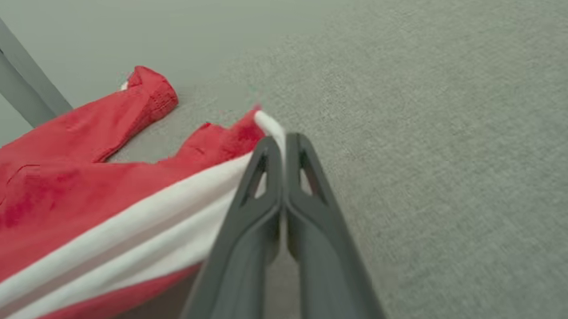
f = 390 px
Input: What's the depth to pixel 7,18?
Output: roughly 51.8 cm
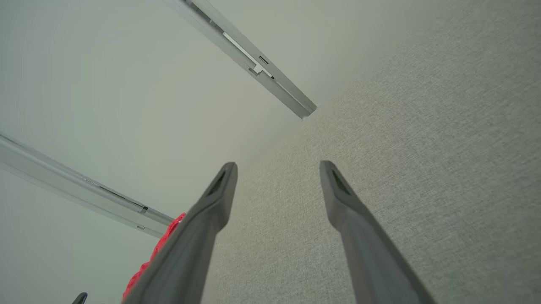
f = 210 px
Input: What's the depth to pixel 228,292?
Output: roughly 30.9 cm
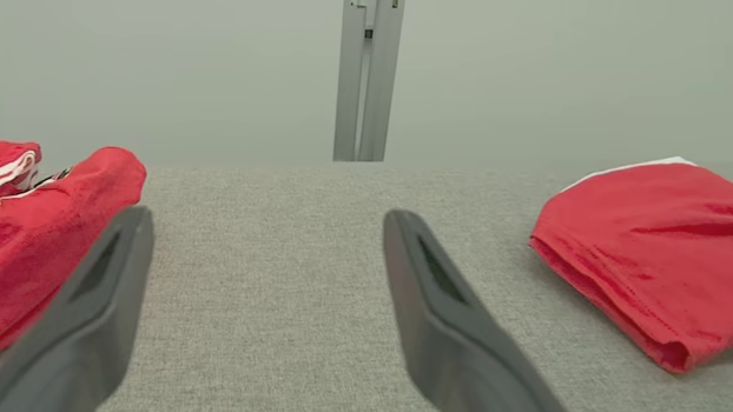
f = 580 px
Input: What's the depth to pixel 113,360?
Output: roughly 7.8 cm
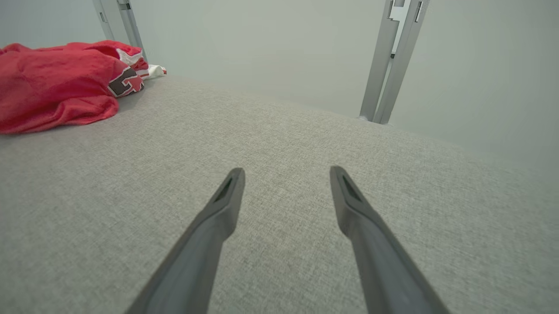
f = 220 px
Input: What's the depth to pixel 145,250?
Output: roughly 12.5 cm
